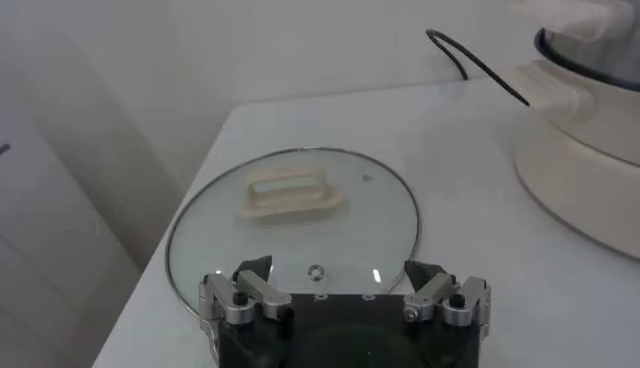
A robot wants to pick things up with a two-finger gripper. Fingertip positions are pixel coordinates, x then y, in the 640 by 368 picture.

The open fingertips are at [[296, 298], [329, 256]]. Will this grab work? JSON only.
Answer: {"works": true}

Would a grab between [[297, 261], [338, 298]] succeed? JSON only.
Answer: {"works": true}

